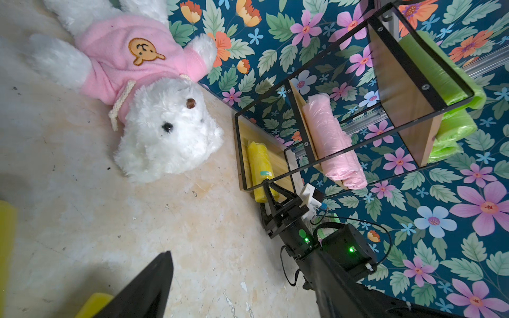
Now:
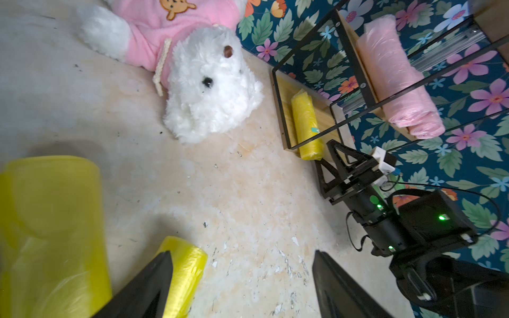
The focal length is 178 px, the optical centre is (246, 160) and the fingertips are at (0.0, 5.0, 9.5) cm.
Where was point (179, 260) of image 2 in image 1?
out of view
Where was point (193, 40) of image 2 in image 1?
[158, 88]
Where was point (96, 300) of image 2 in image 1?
out of view
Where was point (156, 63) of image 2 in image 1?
[115, 99]
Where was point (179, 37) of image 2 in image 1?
[144, 82]
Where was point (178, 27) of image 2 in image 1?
[144, 72]
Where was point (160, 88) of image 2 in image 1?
[115, 123]
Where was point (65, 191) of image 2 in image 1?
out of view
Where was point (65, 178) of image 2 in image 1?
out of view
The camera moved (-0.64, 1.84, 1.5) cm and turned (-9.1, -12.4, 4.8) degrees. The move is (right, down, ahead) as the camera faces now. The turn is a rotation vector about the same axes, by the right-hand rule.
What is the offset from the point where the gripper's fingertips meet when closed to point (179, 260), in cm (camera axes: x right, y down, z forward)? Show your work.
Same point in image 1: out of view, so can't triangulate
Estimated depth ≈ 16.2 cm
Right of the camera ≈ -6.0 cm
Down from the camera ≈ 8.5 cm
Offset = (right, down, depth) − fingertips = (-6.0, 8.5, 16.2) − (0.0, 5.0, 9.5) = (-6.0, 3.5, 6.7) cm
Would the fingertips close on that exact spot? no
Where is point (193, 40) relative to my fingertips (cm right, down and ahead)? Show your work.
Same point in image 1: (158, 88)
Lens distortion: small, but non-square pixels can throw off triangulation
Estimated depth ≈ 19.6 cm
Right of the camera ≈ -5.7 cm
Down from the camera ≈ -12.3 cm
Offset = (right, down, depth) − fingertips = (-5.7, -12.3, 19.6) − (0.0, 5.0, 9.5) = (-5.7, -17.3, 10.1) cm
Would the fingertips close on that exact spot? no
